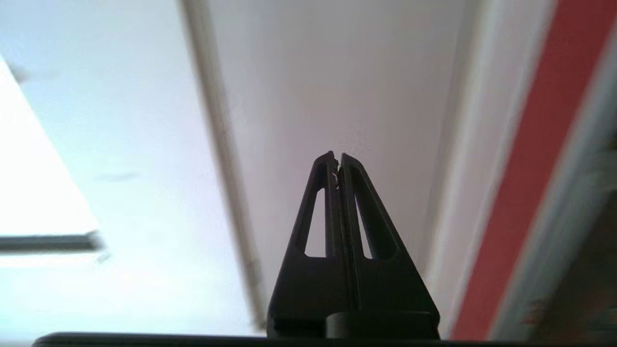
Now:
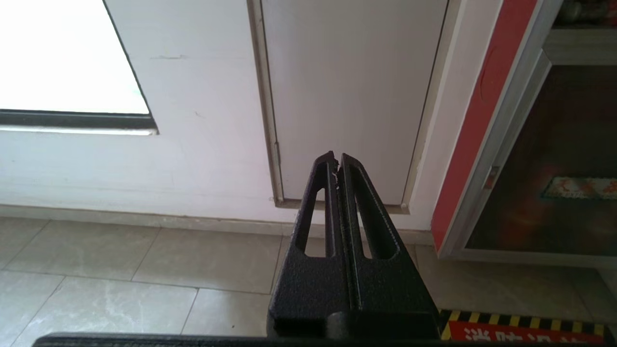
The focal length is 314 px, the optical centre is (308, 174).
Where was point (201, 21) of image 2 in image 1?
[157, 137]
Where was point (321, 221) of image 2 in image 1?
hidden
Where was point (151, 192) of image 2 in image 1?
[107, 319]
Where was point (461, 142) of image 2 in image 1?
[485, 258]
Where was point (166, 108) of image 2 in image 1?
[119, 231]
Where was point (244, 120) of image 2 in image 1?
[216, 241]
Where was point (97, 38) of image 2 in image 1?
[35, 154]
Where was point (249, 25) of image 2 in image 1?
[216, 140]
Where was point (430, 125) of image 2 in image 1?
[444, 236]
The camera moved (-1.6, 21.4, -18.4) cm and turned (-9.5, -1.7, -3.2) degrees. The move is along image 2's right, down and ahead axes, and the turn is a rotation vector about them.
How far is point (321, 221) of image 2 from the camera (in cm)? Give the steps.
Match in image 1: hidden, so can't triangulate
Depth ≈ 141.4 cm
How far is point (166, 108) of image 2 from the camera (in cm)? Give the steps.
Match in image 1: (119, 231)
Lens distortion: small
With the camera's turn undone = (119, 231) rotated by (9.5, 1.7, 3.2) degrees = (132, 168)
Disparity in y = 168 − 108 = 60 px
Pixels from centre = 168 − 174 = -6 px
Depth = (focal length × move down − pixels from centre × move ahead) ÷ disparity = (314 × 21.4 − (-6) × (-18.4)) ÷ 60 = (6719.6 − 110.4) ÷ 60 = 6609.2 ÷ 60 = 110.2 cm
